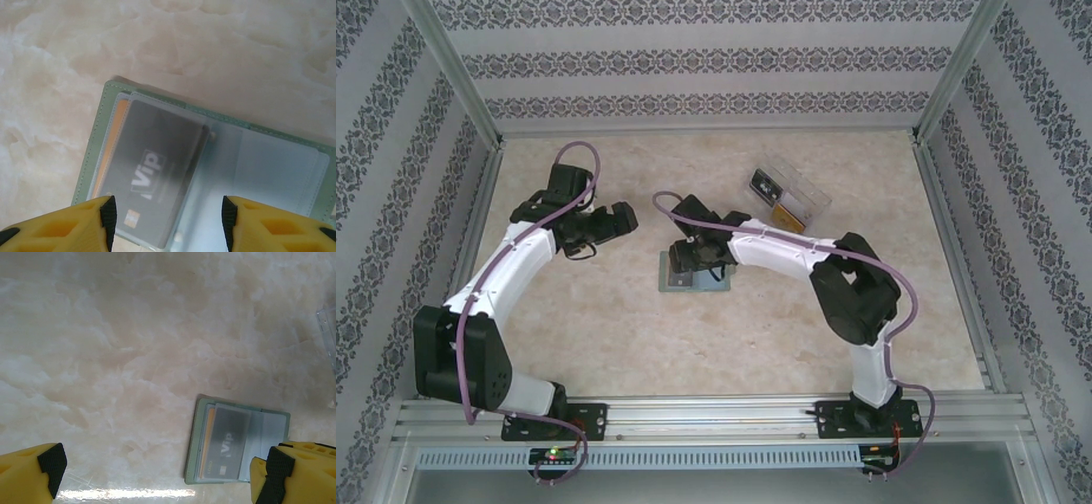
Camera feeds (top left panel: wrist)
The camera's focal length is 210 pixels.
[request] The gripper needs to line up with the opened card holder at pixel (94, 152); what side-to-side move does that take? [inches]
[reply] 2 inches left
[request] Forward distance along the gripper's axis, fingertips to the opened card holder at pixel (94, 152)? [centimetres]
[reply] approximately 6 centimetres
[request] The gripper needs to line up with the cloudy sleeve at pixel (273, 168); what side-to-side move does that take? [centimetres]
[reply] 6 centimetres right
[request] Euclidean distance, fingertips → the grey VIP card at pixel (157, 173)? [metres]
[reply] approximately 0.04 metres
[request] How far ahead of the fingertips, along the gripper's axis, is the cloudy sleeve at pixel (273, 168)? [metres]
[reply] approximately 0.03 metres
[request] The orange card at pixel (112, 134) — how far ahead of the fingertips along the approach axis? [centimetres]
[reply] approximately 6 centimetres
